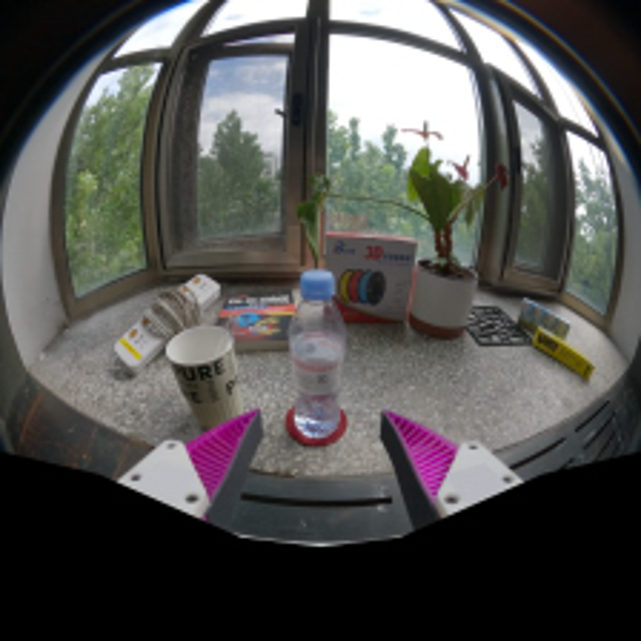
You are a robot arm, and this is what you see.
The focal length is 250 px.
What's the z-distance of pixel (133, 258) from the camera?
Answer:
76.4 cm.
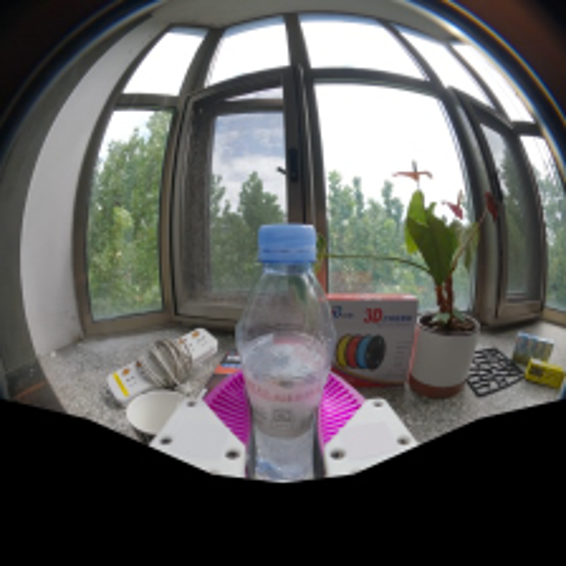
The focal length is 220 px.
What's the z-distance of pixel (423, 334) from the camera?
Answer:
37.9 cm.
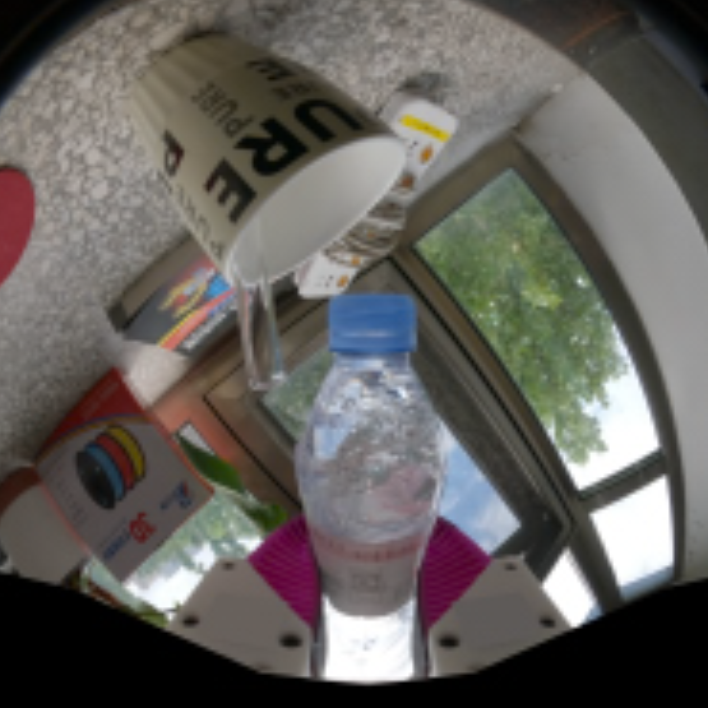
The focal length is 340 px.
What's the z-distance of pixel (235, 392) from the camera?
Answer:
62.8 cm.
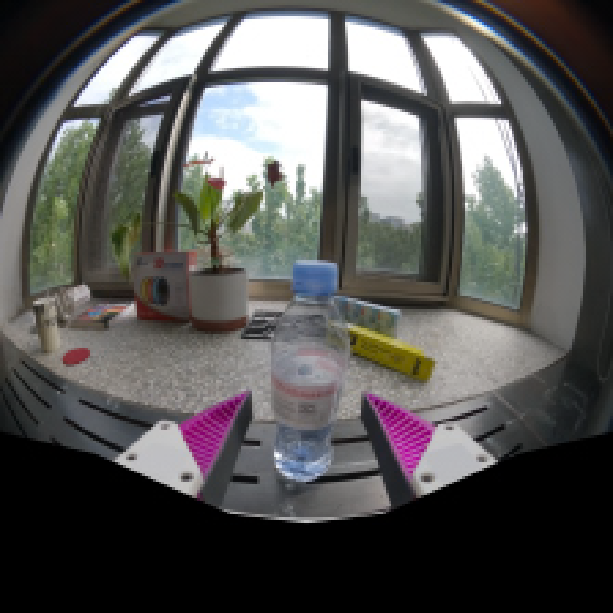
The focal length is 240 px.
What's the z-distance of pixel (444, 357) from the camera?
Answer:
50.1 cm.
